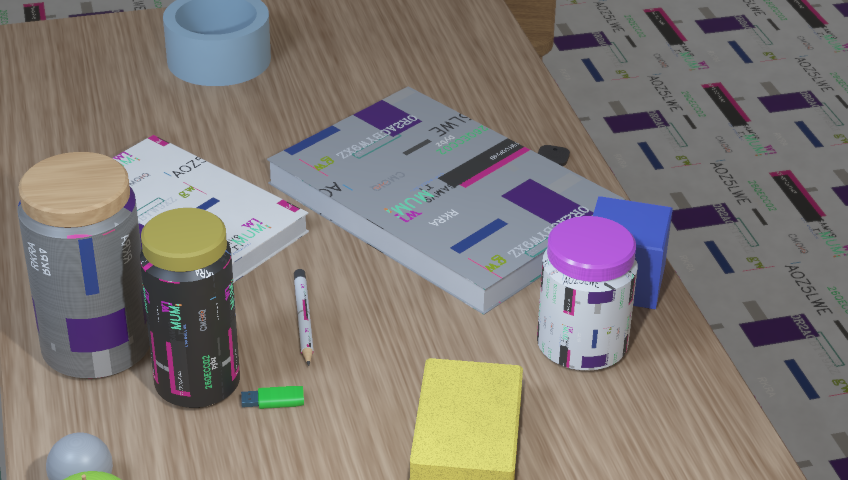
Q1. Give me the depth of the pen near (303, 315). Answer in feet.
A1. 3.9

Q2. Is it more than 7.3 ft from the camera to the jar near (587, 293)?
A2. Nope.

Q3. Looking at this photo, what's the depth of the book near (437, 194)? Answer in feet.
A3. 4.2

